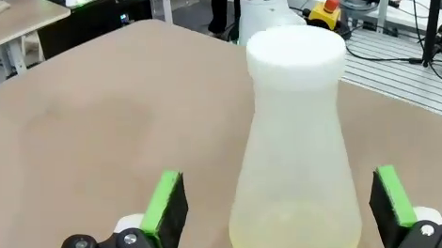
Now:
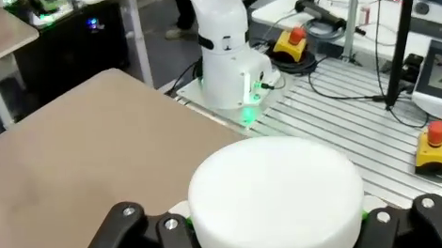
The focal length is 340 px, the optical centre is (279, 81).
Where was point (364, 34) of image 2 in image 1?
[397, 7]
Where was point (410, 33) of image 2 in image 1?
[441, 9]
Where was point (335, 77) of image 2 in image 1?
[370, 44]
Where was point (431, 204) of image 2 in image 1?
on the gripper
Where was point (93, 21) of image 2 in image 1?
[123, 16]
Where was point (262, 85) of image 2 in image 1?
hidden
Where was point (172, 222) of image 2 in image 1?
on the gripper
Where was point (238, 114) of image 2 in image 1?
hidden
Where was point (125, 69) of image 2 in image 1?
hidden
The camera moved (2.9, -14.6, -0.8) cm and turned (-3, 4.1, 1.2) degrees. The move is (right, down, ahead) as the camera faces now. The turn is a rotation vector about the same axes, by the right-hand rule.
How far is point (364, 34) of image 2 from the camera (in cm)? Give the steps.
Same point in image 1: (397, 7)
Lens distortion: too large to triangulate
Depth ≈ 102.4 cm
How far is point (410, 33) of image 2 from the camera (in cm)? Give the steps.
Same point in image 1: (441, 9)
Lens distortion: too large to triangulate
Depth ≈ 108.3 cm
